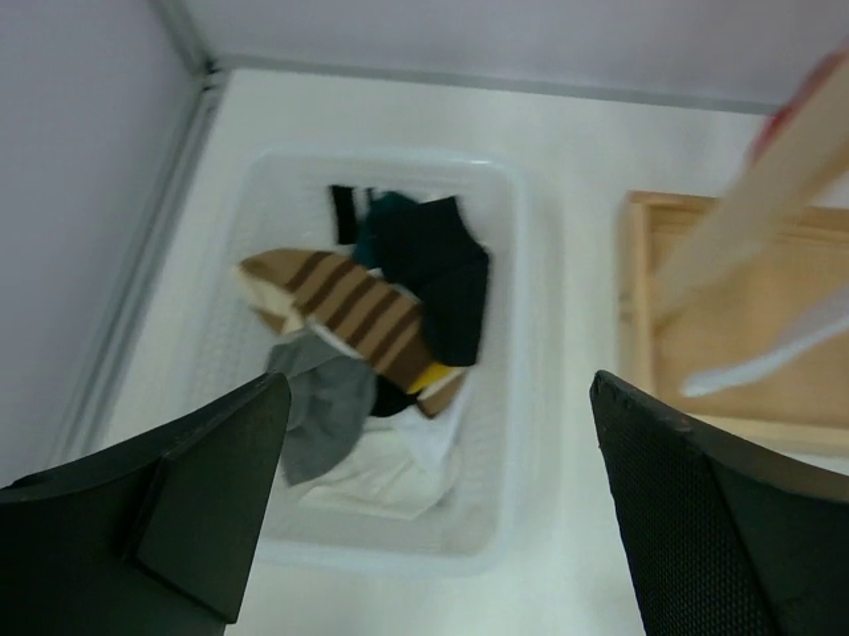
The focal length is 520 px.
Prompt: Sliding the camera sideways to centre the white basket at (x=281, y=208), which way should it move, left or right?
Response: left

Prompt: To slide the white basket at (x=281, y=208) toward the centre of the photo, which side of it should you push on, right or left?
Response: left

